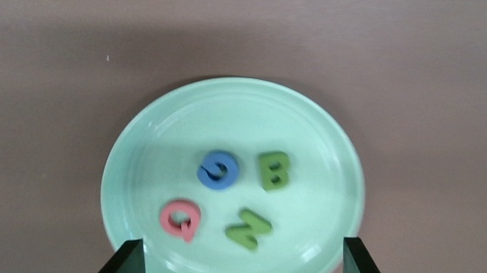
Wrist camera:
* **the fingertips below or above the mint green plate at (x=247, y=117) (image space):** below
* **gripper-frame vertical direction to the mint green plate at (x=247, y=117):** up
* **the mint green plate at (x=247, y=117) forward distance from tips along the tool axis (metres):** 0.097
